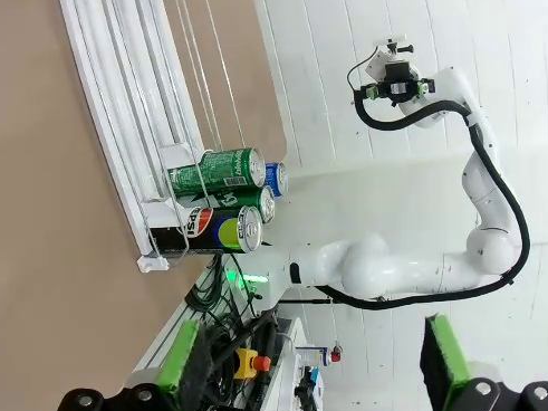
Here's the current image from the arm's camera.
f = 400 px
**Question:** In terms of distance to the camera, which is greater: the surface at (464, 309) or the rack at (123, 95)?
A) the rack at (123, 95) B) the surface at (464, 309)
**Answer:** B) the surface at (464, 309)

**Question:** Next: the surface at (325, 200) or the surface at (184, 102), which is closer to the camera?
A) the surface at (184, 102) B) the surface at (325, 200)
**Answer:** A) the surface at (184, 102)

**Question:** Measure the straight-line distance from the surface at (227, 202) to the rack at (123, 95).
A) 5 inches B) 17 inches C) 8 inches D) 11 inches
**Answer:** C) 8 inches

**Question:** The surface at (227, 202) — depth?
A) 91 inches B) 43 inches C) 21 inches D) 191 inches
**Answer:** C) 21 inches

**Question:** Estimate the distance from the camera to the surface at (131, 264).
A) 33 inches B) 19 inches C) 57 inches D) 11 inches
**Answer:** B) 19 inches

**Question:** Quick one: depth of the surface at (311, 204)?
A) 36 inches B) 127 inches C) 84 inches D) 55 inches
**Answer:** C) 84 inches

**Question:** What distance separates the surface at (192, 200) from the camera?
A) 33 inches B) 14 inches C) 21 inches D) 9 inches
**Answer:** C) 21 inches

